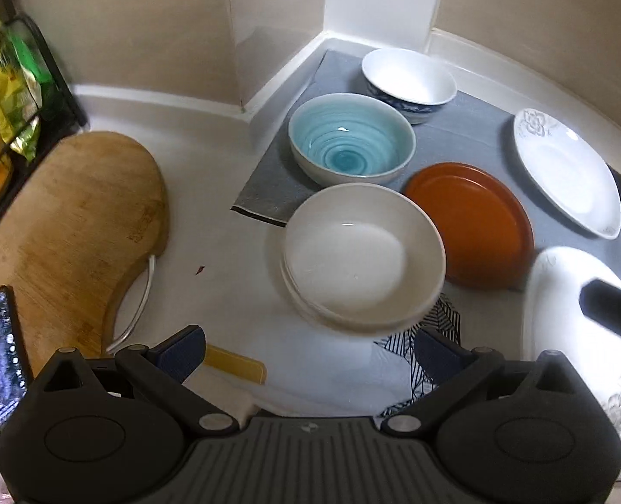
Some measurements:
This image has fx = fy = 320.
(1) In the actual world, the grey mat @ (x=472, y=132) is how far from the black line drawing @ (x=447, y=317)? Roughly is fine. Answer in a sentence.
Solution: The real-world distance between the grey mat @ (x=472, y=132) and the black line drawing @ (x=447, y=317) is approximately 25 centimeters.
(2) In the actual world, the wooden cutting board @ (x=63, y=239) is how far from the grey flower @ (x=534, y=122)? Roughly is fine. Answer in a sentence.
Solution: The real-world distance between the wooden cutting board @ (x=63, y=239) and the grey flower @ (x=534, y=122) is approximately 63 centimeters.
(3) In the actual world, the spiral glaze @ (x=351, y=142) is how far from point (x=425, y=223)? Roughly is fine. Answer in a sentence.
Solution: The real-world distance between the spiral glaze @ (x=351, y=142) and point (x=425, y=223) is approximately 14 centimeters.
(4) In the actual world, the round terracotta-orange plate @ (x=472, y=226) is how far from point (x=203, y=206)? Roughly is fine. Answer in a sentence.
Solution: The real-world distance between the round terracotta-orange plate @ (x=472, y=226) and point (x=203, y=206) is approximately 27 centimeters.
